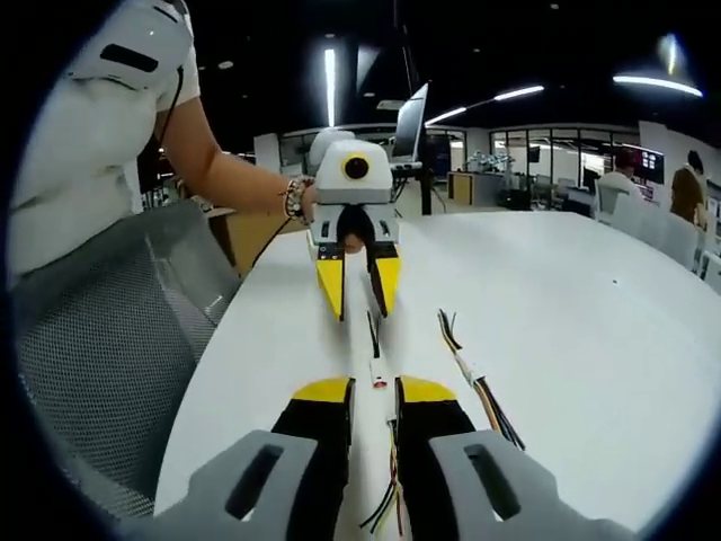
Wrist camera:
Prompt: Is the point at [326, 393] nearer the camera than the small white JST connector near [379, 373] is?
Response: yes

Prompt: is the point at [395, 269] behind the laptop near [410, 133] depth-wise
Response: no

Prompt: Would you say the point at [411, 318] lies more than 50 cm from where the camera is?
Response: no

